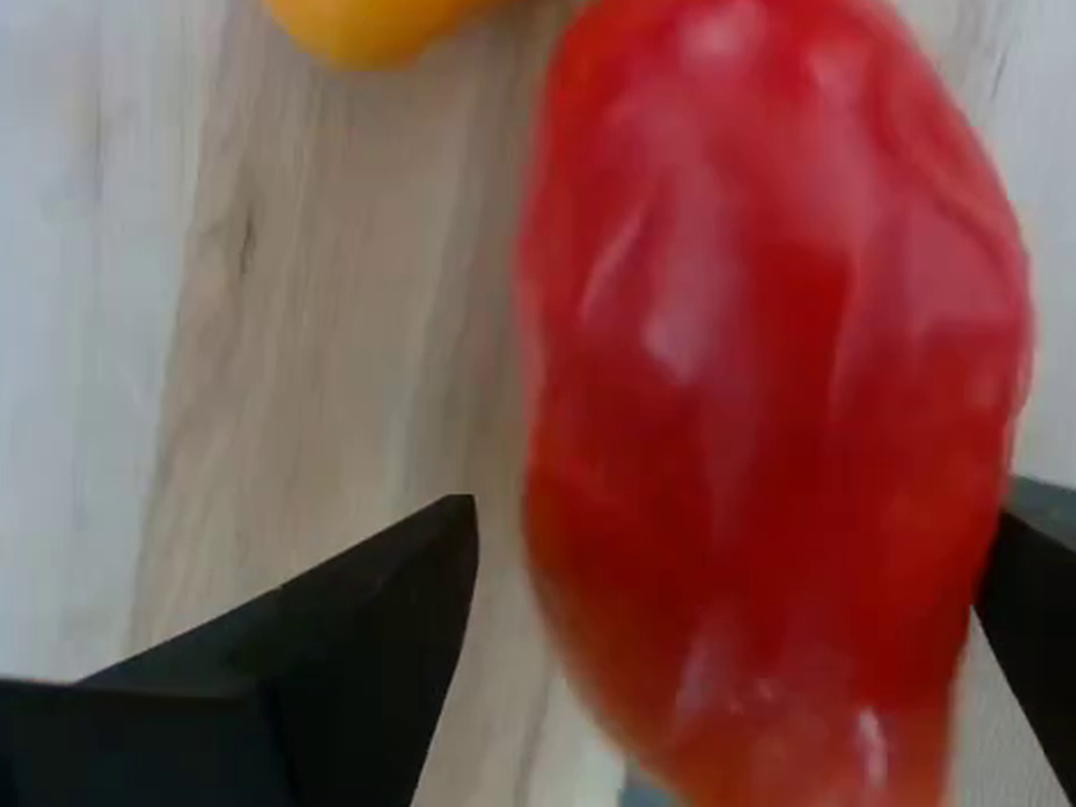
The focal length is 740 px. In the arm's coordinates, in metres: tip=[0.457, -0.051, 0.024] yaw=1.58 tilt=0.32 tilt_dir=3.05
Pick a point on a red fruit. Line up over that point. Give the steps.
Red fruit: at (766, 346)
Spot straight below the gripper: (709, 522)
Gap right in the image: about 0.004 m
Gap up in the image: about 0.025 m
Image right, in the arm's axes = (cos(yaw), sin(yaw)) = (cos(1.58), sin(1.58)) = (-0.009, 1.000)
Image up, in the arm's axes = (-sin(yaw), cos(yaw)) = (-1.000, -0.009)
Move = gap right * image right + gap up * image up = 0.004 * (-0.009, 1.000) + 0.025 * (-1.000, -0.009) = (-0.025, 0.004) m
Target = tip + move = (0.457, -0.051) + (-0.025, 0.004) = (0.432, -0.047) m
Length of the move = sqrt((-0.025)^2 + 0.004^2) = 0.025 m
Lined up before moving (within 0.02 m)? 0.025 >= 0.02, so no
